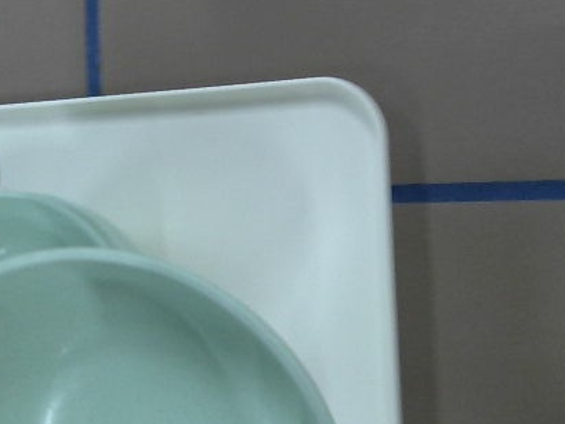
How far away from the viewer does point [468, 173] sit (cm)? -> Somewhere near 31.8 cm.
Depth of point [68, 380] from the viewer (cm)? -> That's 20.9 cm.
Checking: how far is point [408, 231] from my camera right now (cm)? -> About 32.7 cm.
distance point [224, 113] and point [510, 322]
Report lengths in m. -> It comes to 0.187 m.
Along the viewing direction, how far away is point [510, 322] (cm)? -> Its depth is about 31.1 cm.
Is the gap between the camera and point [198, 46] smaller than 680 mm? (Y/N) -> Y
